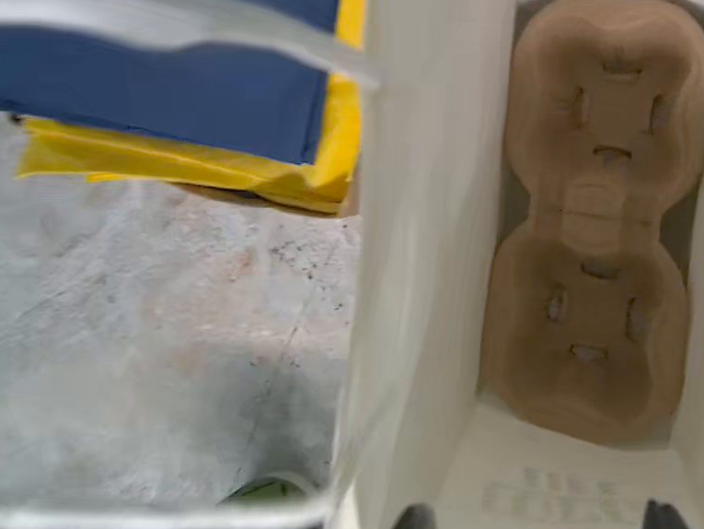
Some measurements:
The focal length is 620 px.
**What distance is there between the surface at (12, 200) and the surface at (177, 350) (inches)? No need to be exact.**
Around 6 in, point to point.

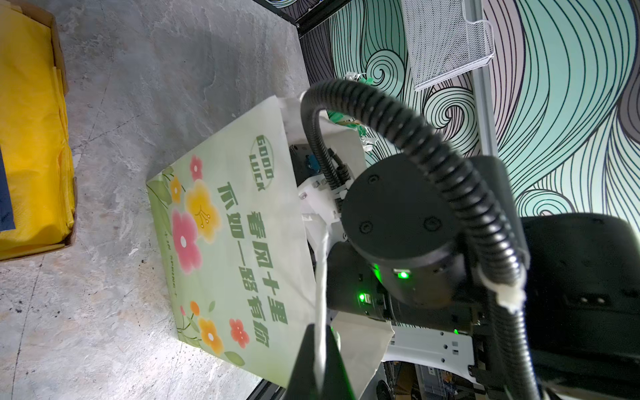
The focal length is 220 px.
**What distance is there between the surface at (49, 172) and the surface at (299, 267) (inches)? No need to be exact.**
Around 11 in, point to point.

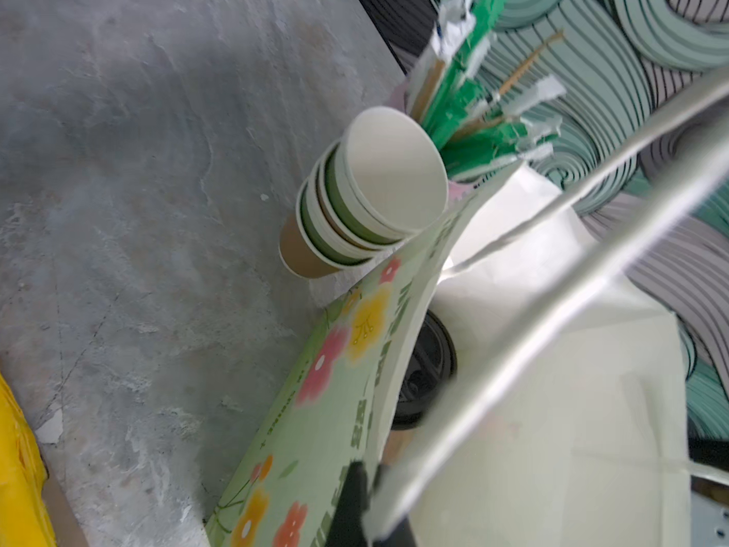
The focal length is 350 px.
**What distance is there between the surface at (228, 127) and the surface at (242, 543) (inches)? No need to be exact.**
Around 14 in, point to point.

